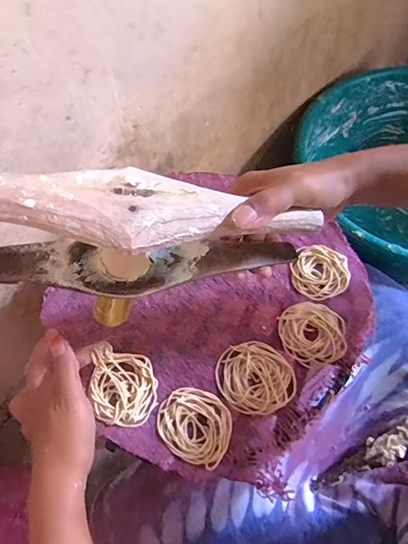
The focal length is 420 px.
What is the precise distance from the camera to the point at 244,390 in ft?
1.39

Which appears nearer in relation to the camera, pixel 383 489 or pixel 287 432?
pixel 287 432

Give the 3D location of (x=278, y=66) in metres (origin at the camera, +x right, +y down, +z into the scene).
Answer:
(0.112, -0.310, 0.641)

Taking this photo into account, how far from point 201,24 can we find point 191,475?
47.7cm

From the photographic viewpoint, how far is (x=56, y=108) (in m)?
0.42

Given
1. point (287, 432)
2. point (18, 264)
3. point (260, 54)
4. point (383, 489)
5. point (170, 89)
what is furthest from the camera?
point (260, 54)

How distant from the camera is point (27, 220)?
261mm

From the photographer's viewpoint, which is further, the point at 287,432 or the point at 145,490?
the point at 145,490

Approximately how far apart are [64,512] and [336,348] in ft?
0.95

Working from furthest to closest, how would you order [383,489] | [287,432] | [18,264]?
1. [383,489]
2. [287,432]
3. [18,264]

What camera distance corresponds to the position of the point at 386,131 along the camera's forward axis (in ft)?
2.90

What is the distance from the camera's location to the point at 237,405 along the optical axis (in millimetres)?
418

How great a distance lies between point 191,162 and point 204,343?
0.30m

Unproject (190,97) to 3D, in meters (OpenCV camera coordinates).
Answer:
(-0.017, -0.226, 0.549)

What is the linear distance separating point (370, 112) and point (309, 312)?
0.58 metres

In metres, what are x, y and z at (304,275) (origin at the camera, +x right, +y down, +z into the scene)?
(0.116, 0.005, 0.487)

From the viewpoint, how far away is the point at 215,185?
56.3 centimetres

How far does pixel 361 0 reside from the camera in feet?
2.28

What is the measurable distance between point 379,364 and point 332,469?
0.458 feet

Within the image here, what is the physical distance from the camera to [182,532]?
1.477 ft

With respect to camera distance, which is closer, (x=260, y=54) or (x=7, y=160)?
(x=7, y=160)

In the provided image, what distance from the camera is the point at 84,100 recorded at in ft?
1.42

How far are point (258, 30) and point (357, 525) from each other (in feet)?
1.95
